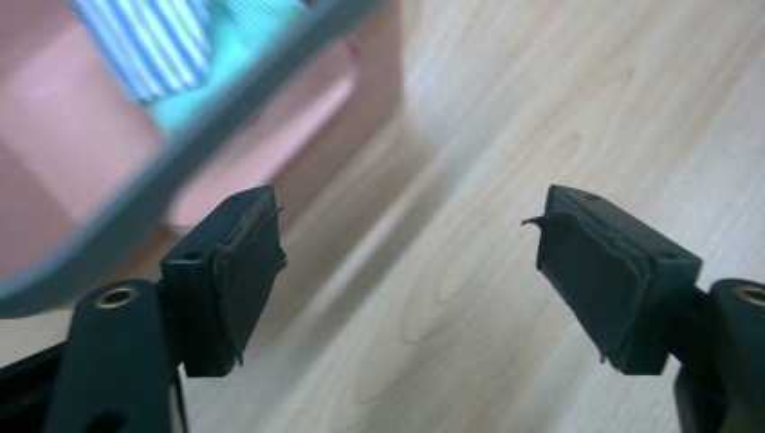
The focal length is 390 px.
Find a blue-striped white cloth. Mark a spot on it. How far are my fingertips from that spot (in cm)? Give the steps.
Where the fingertips would meet: pixel (417, 223), depth ≈ 11.2 cm
Blue-striped white cloth: pixel (147, 31), depth ≈ 17.7 cm
Forward = object depth − fingertip depth = 17.7 − 11.2 = 6.5 cm
Right of the fingertips ≈ -11.7 cm
Down from the fingertips ≈ -8.7 cm
Straight-line distance = √(forward² + right² + down²) = √(6.5² + (-11.7)² + (-8.7)²) = 16.0 cm
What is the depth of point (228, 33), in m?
0.184
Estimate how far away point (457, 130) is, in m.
0.198
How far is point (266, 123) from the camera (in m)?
0.135
